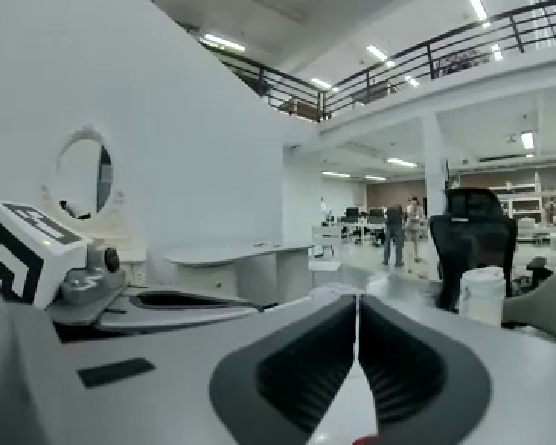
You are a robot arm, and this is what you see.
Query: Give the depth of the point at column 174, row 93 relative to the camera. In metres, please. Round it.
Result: Somewhere near 1.81 metres.
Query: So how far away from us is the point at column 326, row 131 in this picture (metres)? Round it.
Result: Looks like 4.40 metres.
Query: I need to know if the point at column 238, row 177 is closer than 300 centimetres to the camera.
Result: yes
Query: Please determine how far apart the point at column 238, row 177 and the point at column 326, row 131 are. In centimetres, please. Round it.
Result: I'd say 295 centimetres.
